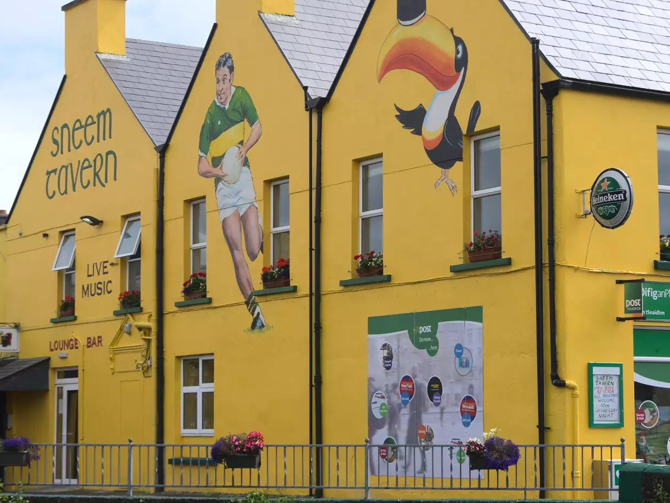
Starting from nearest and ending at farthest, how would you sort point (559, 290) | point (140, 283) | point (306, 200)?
point (559, 290)
point (306, 200)
point (140, 283)

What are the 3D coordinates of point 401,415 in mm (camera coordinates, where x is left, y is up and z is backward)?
(-1029, -2513, -19032)

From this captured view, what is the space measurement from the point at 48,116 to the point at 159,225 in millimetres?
6903

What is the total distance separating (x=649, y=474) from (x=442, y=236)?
606cm

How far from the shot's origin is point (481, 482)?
1752cm

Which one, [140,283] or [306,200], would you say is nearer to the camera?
[306,200]

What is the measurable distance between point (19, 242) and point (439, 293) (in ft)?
51.2

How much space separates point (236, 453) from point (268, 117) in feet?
21.9

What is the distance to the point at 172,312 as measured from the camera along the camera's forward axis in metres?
24.7

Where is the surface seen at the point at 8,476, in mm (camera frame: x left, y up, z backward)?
(7670, -5274, -29217)

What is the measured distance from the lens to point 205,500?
654 inches

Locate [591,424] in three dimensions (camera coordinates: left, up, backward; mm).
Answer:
(-3384, -2282, -16283)

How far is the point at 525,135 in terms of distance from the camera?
17.1 metres

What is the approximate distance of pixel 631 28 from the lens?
1821 centimetres

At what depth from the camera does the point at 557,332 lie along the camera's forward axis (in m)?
16.4

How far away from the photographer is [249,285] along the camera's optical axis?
2259 cm

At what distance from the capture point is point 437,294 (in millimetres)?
18454

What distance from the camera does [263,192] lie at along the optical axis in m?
22.2

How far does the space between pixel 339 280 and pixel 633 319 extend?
5.49m

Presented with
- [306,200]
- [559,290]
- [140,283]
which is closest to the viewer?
[559,290]

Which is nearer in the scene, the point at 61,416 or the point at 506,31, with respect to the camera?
the point at 506,31

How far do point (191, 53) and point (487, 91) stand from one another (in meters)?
14.2

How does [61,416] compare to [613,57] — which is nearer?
[613,57]
